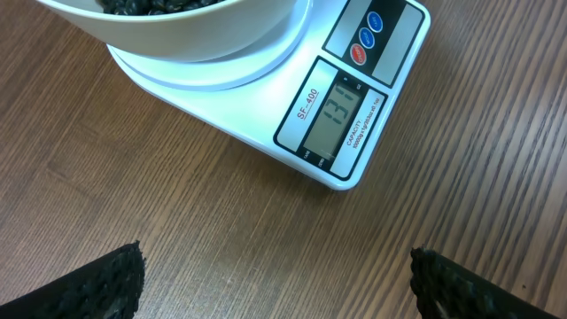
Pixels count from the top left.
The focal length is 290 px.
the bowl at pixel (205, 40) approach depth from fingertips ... 64 mm
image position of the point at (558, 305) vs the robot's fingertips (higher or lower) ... lower
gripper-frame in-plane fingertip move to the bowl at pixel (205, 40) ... 34 mm to the left and 64 mm up
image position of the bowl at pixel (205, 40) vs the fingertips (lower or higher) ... higher
